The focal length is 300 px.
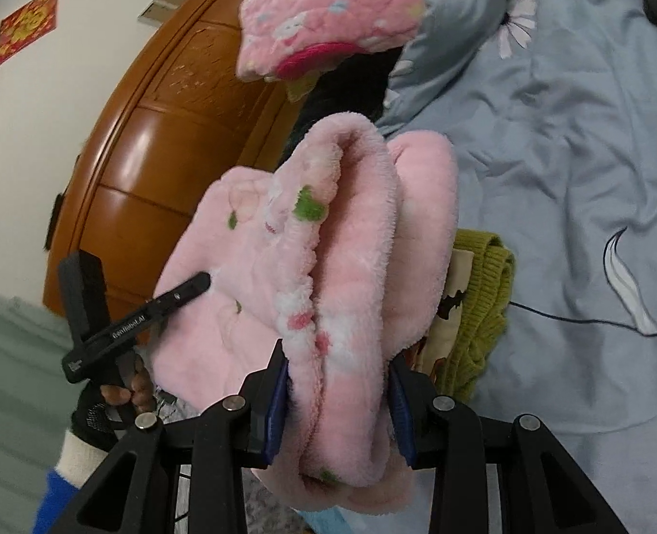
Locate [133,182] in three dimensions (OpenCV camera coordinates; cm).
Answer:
(-53.6, -23.5, 65.8)

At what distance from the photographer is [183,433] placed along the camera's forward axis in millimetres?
64

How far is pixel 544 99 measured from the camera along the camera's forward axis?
18.7 centimetres

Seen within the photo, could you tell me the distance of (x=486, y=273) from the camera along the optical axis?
0.686 feet

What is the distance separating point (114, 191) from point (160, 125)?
22.6 cm

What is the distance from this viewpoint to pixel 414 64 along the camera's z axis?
31.7 cm

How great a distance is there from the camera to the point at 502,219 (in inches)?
9.49

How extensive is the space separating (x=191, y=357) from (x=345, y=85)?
720 millimetres

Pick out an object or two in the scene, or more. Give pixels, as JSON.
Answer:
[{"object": "red paper square", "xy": [27, 36]}]

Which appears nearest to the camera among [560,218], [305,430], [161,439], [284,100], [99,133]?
[161,439]

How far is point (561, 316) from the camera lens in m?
0.174

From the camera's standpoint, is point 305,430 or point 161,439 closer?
point 161,439

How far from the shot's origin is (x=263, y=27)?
0.378m

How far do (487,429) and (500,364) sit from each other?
177 mm

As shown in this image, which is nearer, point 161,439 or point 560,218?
point 161,439

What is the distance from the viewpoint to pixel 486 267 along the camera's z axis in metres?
0.210

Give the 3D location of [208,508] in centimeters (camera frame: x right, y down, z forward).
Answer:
(-2.4, 4.7, 3.9)

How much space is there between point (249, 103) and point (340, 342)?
88.7 cm
